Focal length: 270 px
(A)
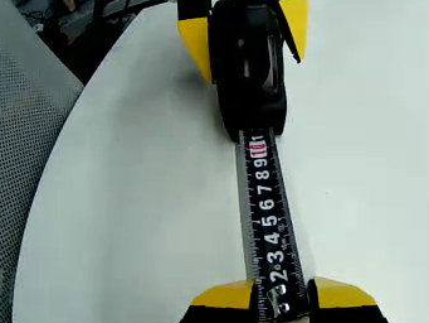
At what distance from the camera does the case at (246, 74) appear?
The depth is 6.1 in.
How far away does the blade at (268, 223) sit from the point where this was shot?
5.2 in or so.
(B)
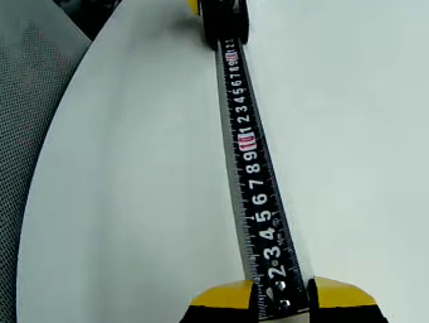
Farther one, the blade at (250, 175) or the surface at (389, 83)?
That would be the surface at (389, 83).
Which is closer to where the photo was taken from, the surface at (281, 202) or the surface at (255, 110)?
The surface at (281, 202) is nearer the lens.
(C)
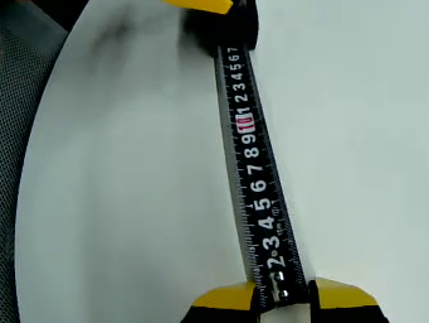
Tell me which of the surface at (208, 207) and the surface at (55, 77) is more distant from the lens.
I'd go with the surface at (55, 77).
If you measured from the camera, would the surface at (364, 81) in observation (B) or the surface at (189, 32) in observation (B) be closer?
It's the surface at (364, 81) in observation (B).
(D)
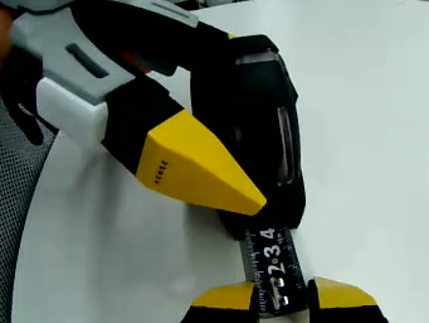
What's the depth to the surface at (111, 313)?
5.1 in.
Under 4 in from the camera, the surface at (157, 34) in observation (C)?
no
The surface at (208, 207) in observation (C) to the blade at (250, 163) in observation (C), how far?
1.4 in
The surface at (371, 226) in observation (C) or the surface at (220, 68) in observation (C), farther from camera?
The farther one is the surface at (220, 68) in observation (C).
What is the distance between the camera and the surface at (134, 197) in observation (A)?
It's about 7.1 in away.
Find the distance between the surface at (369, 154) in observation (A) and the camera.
Approximately 6.2 in.
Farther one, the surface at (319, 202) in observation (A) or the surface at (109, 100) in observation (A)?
The surface at (109, 100) in observation (A) is more distant.
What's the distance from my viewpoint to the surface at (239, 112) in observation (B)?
The depth is 7.2 in.
